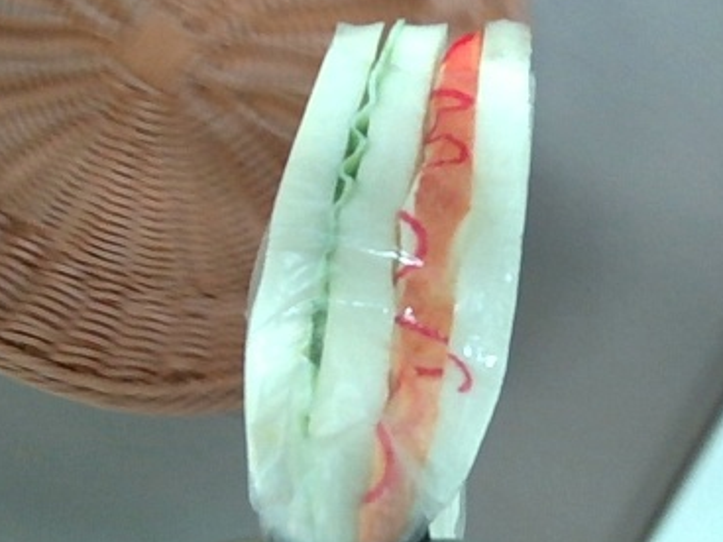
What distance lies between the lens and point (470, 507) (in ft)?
1.284

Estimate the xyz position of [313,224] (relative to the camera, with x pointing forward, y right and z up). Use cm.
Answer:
(14.8, -0.9, 0.9)

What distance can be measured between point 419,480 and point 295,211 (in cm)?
5.6

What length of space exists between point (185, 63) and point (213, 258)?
0.279 ft

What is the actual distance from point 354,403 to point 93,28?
0.254 metres

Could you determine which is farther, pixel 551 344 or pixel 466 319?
pixel 551 344

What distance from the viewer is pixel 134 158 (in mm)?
341

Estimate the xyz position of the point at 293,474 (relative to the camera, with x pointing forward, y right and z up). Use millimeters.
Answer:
(132, -11, -35)

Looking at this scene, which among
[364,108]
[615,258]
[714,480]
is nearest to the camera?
[364,108]

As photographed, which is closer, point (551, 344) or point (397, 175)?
point (397, 175)

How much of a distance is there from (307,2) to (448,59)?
161mm

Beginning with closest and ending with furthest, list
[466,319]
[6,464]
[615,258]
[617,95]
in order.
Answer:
[466,319]
[617,95]
[615,258]
[6,464]

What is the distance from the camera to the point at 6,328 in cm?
33.6

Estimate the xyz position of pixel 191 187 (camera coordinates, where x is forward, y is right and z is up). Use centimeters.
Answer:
(34.2, -7.4, 3.7)

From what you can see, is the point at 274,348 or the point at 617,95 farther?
the point at 617,95

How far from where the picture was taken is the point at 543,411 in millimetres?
369

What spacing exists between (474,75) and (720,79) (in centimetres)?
20.1

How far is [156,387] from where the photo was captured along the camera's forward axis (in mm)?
327

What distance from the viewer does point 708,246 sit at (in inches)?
13.12

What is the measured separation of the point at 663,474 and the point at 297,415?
0.972 feet

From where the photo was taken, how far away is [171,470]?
406 millimetres

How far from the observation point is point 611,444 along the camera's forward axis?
37.0 centimetres

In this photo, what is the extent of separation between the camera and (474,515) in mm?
392
